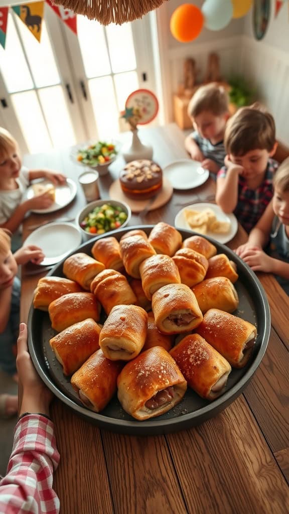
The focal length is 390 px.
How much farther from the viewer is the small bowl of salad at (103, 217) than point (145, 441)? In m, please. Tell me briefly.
Roughly 0.5 m.

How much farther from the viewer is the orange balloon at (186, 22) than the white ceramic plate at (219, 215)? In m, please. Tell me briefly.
Roughly 0.7 m.

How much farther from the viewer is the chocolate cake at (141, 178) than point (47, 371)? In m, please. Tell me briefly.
Roughly 0.5 m.

